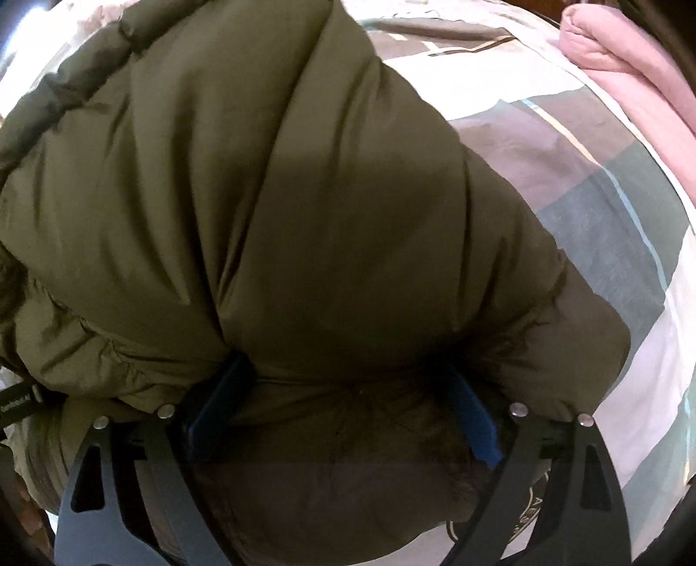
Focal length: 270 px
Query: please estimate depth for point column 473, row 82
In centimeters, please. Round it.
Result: About 19 centimeters from the camera.
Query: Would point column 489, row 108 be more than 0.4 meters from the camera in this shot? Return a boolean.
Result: false
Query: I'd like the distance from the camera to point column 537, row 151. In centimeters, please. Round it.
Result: Maybe 15 centimeters.
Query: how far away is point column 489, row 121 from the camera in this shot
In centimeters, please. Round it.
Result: It's about 17 centimeters away.
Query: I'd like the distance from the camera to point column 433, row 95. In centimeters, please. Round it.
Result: It's about 19 centimeters away.
